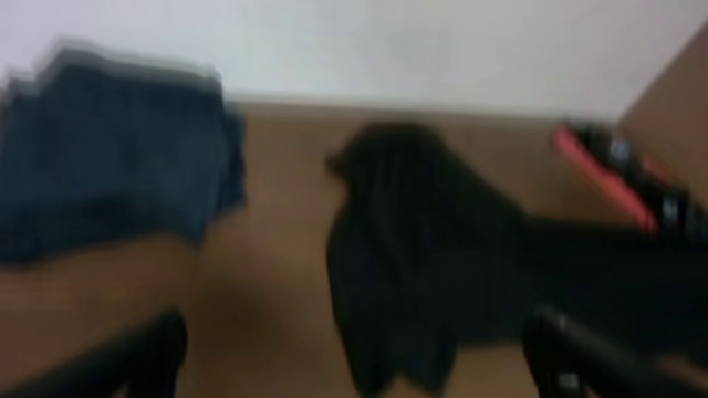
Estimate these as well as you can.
**how far is the hand from the black cloth near (446, 264) at the finger tips
In millimeters, please.**
400 mm.

**Please say if the fabric near (122, 161) is on the left or right of the tool.**
Left.

**Need depth of the fabric near (122, 161) from the camera. In millimeters, please.**
356 mm.

